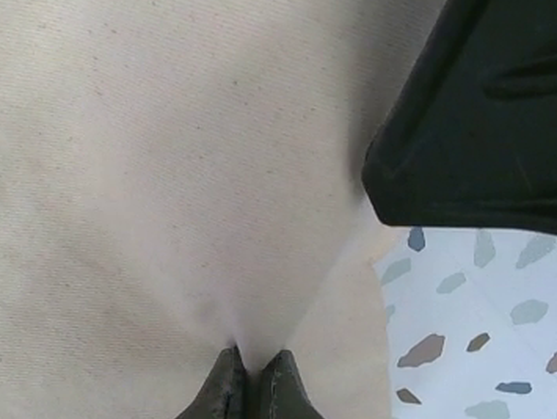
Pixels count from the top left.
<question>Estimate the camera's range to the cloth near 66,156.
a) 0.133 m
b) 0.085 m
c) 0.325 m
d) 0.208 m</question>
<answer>a) 0.133 m</answer>
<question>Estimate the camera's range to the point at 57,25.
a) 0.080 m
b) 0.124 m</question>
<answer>b) 0.124 m</answer>
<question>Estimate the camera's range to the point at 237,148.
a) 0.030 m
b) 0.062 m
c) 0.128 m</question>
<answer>c) 0.128 m</answer>
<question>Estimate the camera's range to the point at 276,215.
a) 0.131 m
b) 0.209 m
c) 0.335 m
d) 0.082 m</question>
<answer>a) 0.131 m</answer>
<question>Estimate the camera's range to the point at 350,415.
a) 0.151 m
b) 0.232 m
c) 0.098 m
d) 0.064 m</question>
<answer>b) 0.232 m</answer>
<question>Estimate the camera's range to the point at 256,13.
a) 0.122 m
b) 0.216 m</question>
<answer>a) 0.122 m</answer>
